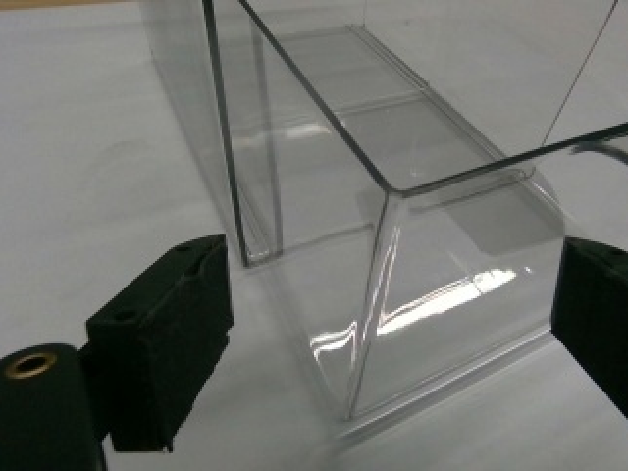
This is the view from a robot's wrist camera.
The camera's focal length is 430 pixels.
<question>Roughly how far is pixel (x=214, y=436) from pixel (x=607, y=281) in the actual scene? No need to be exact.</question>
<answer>12 cm</answer>
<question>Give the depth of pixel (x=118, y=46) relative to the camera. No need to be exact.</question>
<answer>30 cm</answer>
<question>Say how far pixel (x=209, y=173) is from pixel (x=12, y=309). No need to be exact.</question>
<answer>10 cm</answer>
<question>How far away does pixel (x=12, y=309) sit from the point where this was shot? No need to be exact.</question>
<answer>16 cm</answer>
